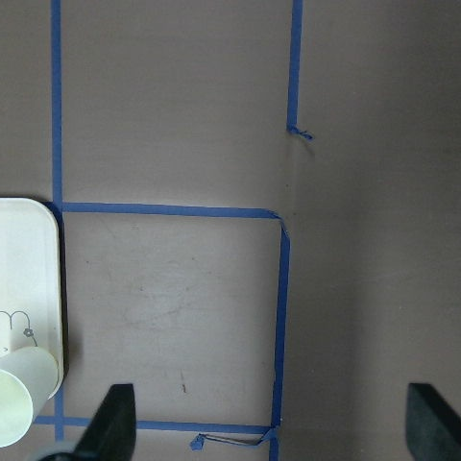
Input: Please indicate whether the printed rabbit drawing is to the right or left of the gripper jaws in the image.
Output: Left
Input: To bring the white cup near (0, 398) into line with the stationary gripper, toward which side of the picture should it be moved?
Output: Right
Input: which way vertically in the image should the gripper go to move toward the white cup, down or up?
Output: Down
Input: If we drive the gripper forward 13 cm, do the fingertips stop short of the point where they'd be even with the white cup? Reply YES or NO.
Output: YES
